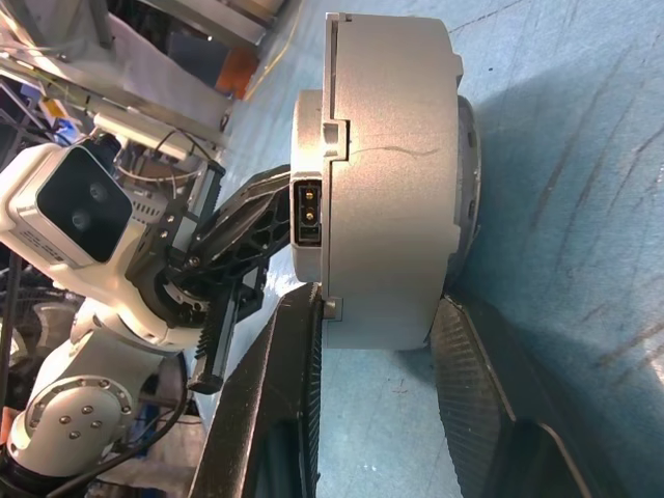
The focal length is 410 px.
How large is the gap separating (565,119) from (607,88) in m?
0.01

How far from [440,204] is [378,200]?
12 mm

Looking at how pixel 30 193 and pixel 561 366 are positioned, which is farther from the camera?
pixel 30 193

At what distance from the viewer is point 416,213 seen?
0.267 ft

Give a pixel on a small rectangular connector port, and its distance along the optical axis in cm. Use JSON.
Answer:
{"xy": [307, 216], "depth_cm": 8.7}

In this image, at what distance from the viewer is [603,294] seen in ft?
0.27

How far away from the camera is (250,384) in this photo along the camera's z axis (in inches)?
2.63

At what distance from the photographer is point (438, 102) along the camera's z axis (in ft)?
0.27

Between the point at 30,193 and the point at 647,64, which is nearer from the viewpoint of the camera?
the point at 647,64

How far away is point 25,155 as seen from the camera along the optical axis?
0.521 ft

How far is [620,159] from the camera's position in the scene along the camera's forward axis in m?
0.09

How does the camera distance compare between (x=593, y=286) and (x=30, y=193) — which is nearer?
(x=593, y=286)

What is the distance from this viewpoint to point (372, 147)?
80 millimetres

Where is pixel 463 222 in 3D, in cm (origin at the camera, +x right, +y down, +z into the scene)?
(2.9, -0.6, 8.9)

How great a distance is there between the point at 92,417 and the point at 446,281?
23.9cm

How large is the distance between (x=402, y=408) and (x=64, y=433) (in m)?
0.22

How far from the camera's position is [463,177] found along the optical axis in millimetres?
90

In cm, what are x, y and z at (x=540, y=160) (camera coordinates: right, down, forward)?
(5.5, -2.3, 10.5)
